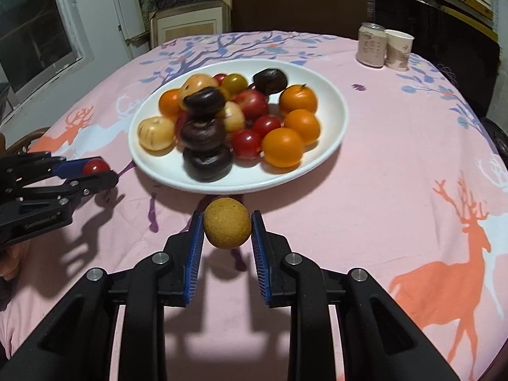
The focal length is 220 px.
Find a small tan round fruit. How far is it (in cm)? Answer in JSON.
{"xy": [227, 223], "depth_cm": 11.0}
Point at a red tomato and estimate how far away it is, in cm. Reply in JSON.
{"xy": [95, 165], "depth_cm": 18.4}
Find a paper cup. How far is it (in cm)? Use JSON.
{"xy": [399, 50], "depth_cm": 31.3}
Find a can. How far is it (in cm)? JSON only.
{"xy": [371, 45], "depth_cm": 33.1}
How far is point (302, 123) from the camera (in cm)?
19.7
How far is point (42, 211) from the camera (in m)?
0.105
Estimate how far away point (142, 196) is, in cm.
21.2
